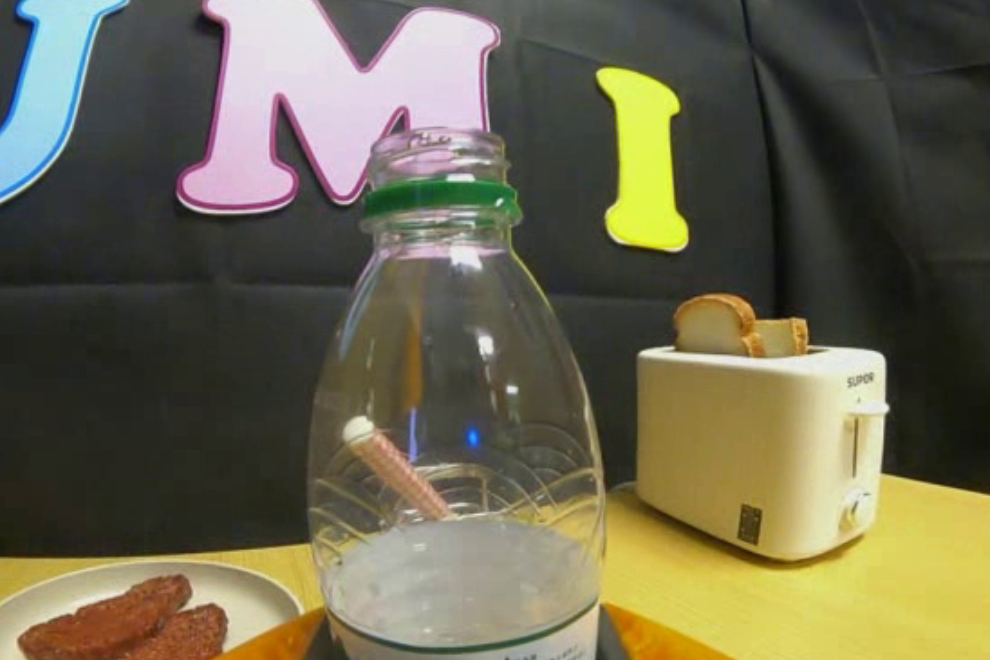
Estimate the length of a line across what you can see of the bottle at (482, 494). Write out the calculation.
Actual size: about 5.6 cm
Edge pixels: (309, 499), (603, 492)
Size in pixels = sqrt((603 - 309)^2 + (499 - 492)^2) = 294 px
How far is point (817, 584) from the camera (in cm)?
32.8
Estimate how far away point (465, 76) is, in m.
0.59
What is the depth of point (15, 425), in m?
0.39
